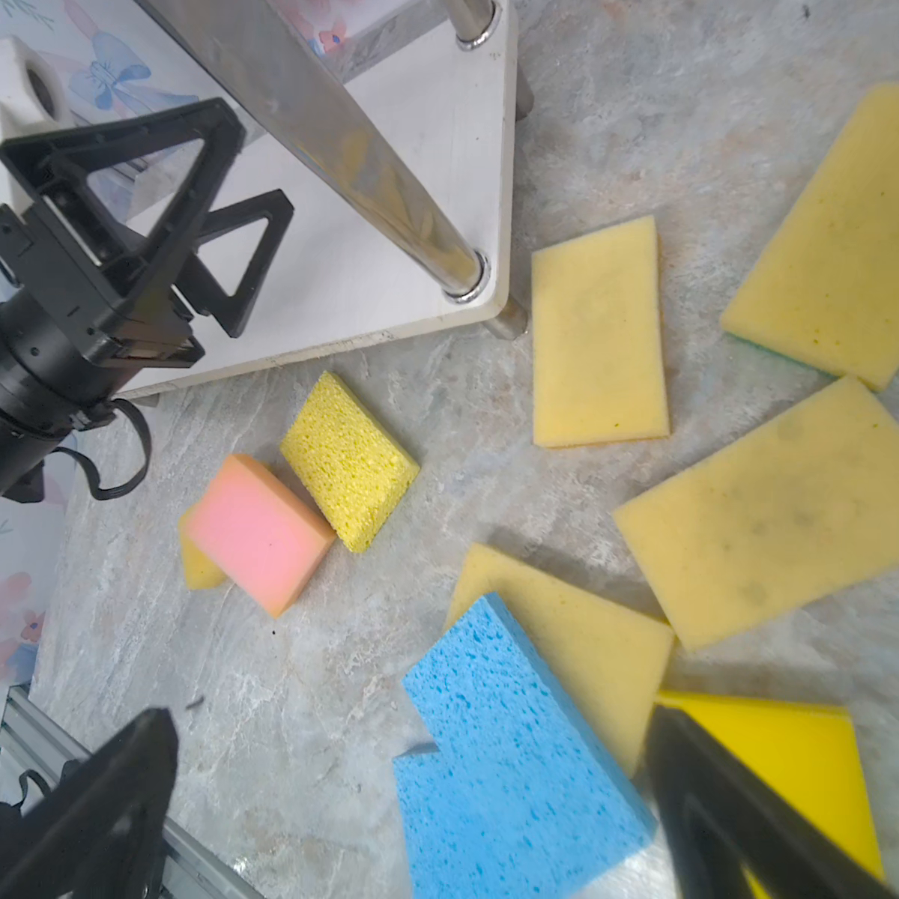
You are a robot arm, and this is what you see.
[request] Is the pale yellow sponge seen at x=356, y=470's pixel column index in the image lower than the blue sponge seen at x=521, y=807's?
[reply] yes
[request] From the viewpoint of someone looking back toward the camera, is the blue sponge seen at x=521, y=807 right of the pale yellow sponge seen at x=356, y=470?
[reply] no
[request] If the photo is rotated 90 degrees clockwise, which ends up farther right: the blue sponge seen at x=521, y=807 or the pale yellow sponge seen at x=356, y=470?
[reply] the pale yellow sponge
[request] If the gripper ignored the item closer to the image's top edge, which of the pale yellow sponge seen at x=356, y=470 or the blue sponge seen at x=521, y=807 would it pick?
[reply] the blue sponge
